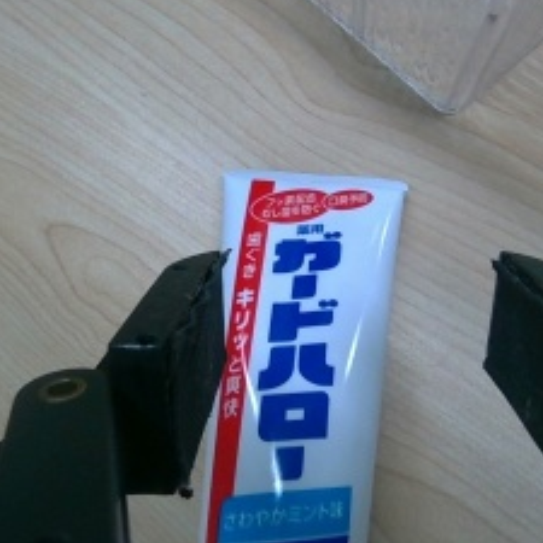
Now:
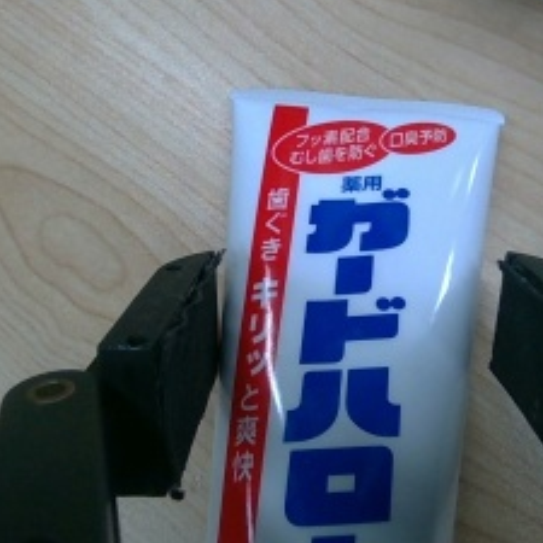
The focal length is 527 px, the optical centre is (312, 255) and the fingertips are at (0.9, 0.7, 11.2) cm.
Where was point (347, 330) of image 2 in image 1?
[299, 321]
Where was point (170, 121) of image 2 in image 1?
[179, 193]
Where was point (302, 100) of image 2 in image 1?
[271, 176]
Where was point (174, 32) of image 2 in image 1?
[183, 132]
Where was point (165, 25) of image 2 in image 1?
[176, 128]
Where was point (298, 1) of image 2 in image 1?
[268, 111]
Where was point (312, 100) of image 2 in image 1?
[277, 176]
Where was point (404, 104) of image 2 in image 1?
[339, 178]
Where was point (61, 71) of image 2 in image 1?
[103, 159]
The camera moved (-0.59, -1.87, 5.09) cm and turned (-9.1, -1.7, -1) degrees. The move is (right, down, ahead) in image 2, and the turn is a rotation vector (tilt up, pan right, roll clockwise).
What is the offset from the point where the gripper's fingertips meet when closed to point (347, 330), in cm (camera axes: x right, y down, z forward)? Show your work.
Same point in image 1: (299, 321)
Lens distortion: small
Corrected for the turn = (299, 321) rotated by (9.1, 1.7, 1) degrees = (314, 237)
Shift in y = 237 - 330 = -93 px
Pixels from centre = 237 - 255 = -18 px
Depth = (focal length * move down - pixels from centre * move ahead) / shift = (527 * (-1.87) - (-18) * 5.09) / (-93) = (-985.49 - (-91.62)) / (-93) = -893.87 / (-93) = 9.6 cm
Right of the camera = (x - centre x) * depth / focal length = (347 - 312) * 9.6 / 527 = 0.6 cm
Down from the camera = (y - centre y) * depth / focal length = (330 - 255) * 9.6 / 527 = 1.4 cm
From the fingertips = (right, down, depth) - fingertips = (0.6, 1.4, 9.6) - (0.9, 0.7, 11.2) = (-0.3, 0.7, -1.6) cm
Would the fingertips close on that exact spot? yes
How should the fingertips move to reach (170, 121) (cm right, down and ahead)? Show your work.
Same point in image 1: (179, 193)
Lens distortion: small
Corrected for the turn = (179, 193) rotated by (9.1, 1.7, 1) degrees = (193, 104)
Shift in x = 193 - 170 = 23 px
Pixels from centre = 193 - 312 = -119 px
Depth = (focal length * move right - pixels from centre * move ahead) / shift = (527 * (-0.59) - (-119) * 5.09) / 23 = (-310.93 - (-605.71)) / 23 = 294.78 / 23 = 12.8 cm
Right of the camera = (x - centre x) * depth / focal length = (170 - 312) * 12.8 / 527 = -3.4 cm
Down from the camera = (y - centre y) * depth / focal length = (121 - 255) * 12.8 / 527 = -3.3 cm
From the fingertips = (right, down, depth) - fingertips = (-3.4, -3.3, 12.8) - (0.9, 0.7, 11.2) = (-4.3, -4.0, 1.6) cm
Would the fingertips close on that exact spot? no
